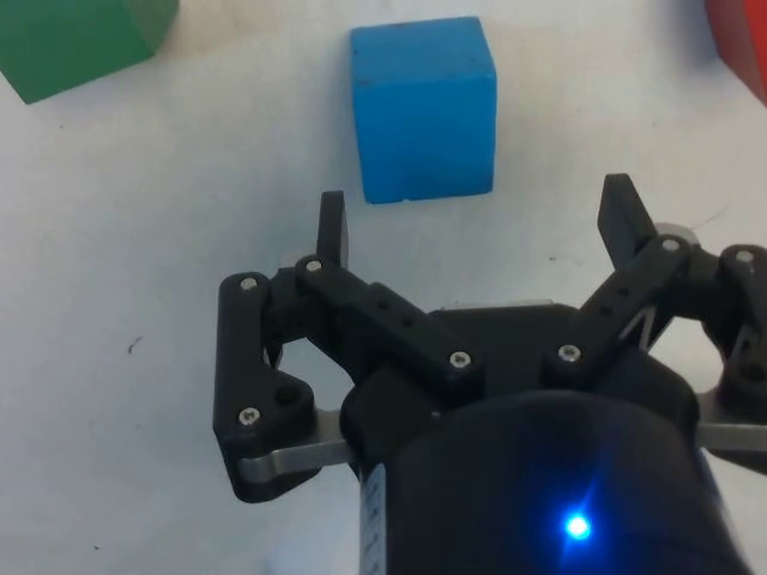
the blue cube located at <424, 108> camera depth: 252 mm.
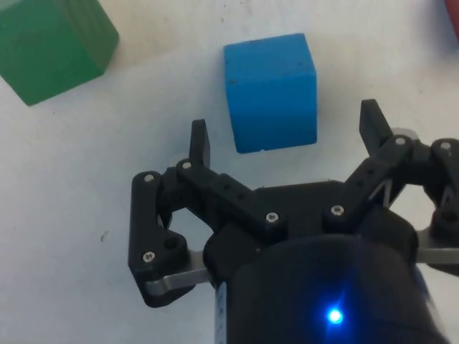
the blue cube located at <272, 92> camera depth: 238 mm.
